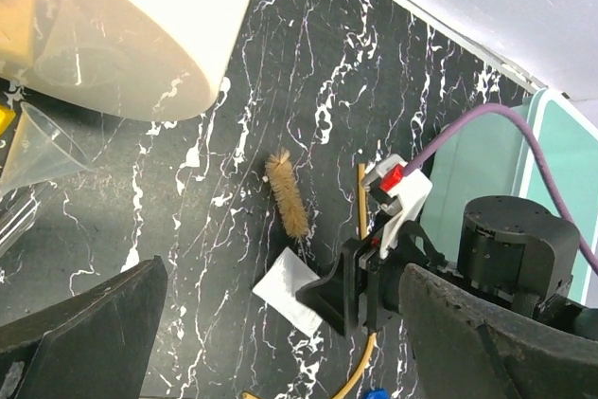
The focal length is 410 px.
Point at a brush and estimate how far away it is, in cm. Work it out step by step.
Pixel: (277, 165)
Opposite edges: (275, 153), (299, 239)
Span in the image = √((299 − 275)² + (239 − 153)²) = 89 px
Physical span ≈ 9.5 cm
Distance from the camera = focal length × physical span / span in the image = 410 × 9.5 / 89 = 43.8 cm
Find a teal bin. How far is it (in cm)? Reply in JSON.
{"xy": [483, 166], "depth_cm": 48.2}
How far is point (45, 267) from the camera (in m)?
0.32
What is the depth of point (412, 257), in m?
0.35
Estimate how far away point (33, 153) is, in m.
0.27
